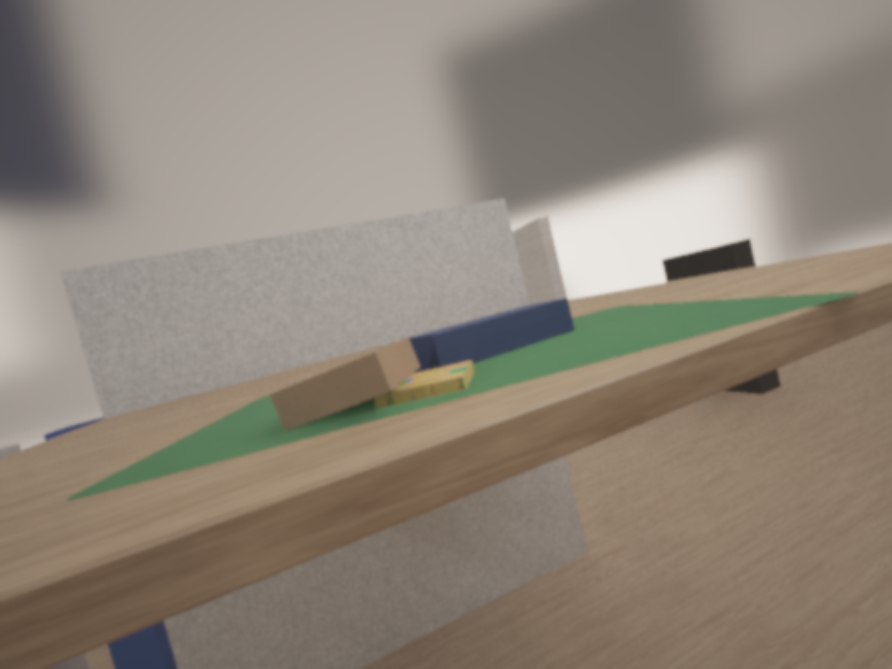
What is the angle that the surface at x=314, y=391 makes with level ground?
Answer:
90°
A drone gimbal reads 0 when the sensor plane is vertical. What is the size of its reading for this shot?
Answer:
3°
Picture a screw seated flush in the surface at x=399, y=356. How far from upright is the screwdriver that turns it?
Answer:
82°
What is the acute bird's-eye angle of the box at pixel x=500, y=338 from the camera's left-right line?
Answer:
28°
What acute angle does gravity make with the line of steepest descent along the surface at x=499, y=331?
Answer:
0°
